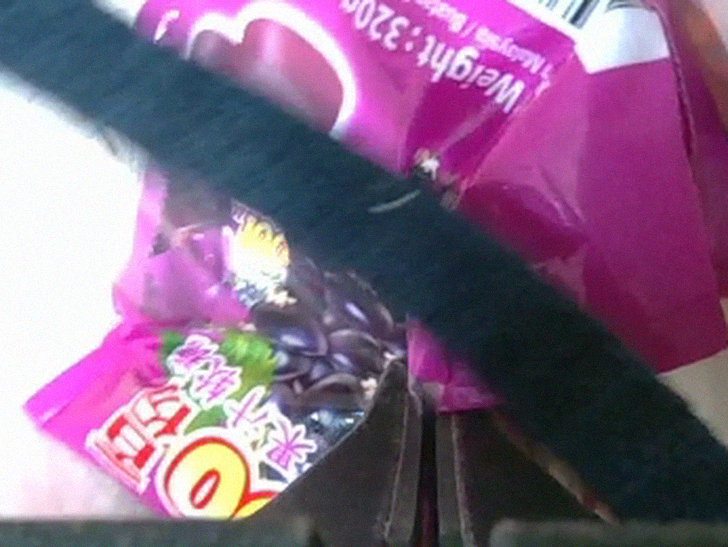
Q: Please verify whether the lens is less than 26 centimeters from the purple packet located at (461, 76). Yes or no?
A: Yes
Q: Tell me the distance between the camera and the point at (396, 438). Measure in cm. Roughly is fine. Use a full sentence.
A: From the lens, the point at (396, 438) is about 10 centimeters away.
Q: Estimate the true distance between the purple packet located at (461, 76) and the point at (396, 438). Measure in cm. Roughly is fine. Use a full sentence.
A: The distance separating the purple packet located at (461, 76) and the point at (396, 438) is roughly 5 centimeters.
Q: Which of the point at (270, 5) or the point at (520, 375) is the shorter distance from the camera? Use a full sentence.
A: Of the point at (270, 5) and the point at (520, 375), the lower depth value goes to the point at (520, 375).
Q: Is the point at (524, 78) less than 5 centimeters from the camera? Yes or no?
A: No
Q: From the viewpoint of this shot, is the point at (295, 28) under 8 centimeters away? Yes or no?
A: No
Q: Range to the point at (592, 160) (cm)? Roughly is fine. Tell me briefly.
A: The depth of the point at (592, 160) is 11 centimeters.
